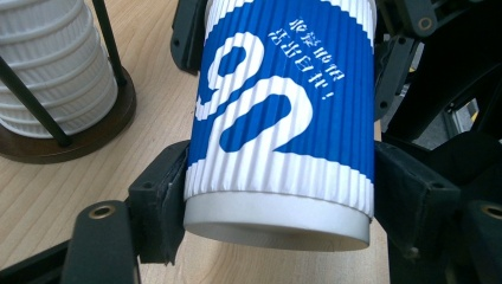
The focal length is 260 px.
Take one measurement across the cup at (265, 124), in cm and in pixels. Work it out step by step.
Actual size: about 5.2 cm
Endpoints: (194, 124), (372, 126)
Size in pixels = sqrt((372 - 194)^2 + (126 - 124)^2) = 178 px
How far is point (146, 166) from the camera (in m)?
0.19
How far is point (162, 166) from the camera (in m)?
0.08
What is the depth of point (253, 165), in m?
0.06
